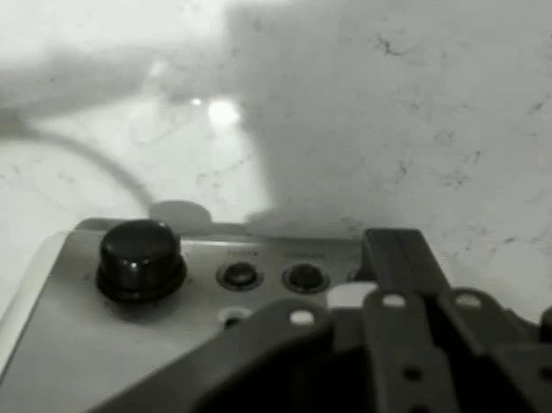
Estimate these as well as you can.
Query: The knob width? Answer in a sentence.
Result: It measures about 2.7 cm.
